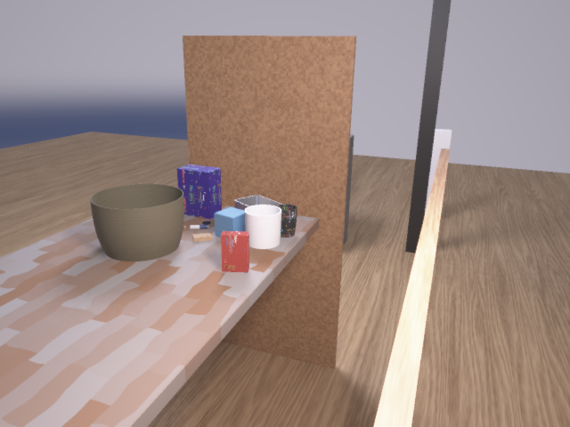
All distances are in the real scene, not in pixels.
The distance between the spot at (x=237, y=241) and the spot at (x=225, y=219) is 18.0cm.
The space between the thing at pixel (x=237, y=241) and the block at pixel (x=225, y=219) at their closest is 13.8cm.
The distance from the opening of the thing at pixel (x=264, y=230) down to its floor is 7.5cm.
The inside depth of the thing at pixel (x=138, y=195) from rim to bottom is 11.6cm.
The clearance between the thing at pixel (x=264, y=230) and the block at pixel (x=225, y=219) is 1.6cm.
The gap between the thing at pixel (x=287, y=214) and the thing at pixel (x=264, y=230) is 0.8cm.
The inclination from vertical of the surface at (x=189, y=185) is 0 degrees.
